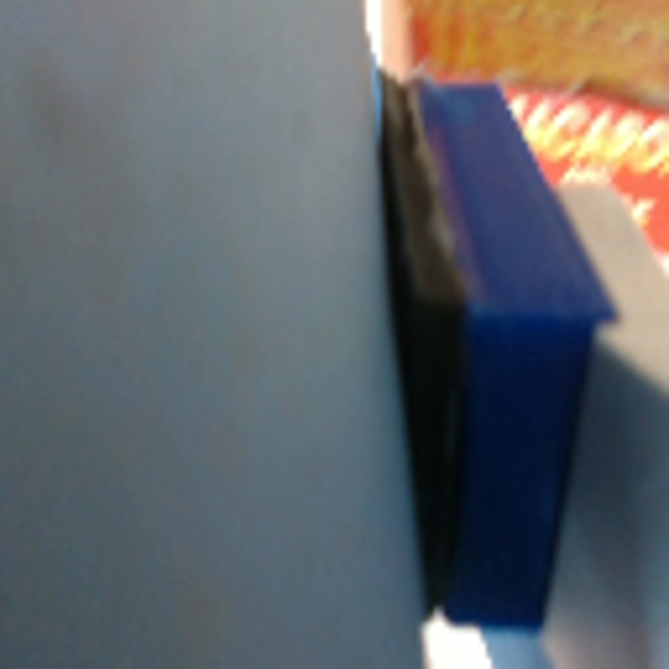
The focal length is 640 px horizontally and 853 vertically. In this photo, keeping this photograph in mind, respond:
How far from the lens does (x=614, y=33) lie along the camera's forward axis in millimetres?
346

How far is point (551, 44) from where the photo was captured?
34.9cm

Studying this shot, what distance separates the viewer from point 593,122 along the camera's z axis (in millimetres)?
372

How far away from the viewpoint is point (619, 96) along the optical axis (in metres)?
0.36

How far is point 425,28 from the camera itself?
0.34 m

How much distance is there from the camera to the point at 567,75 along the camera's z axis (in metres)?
0.36

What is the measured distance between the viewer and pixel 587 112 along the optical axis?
36.9cm
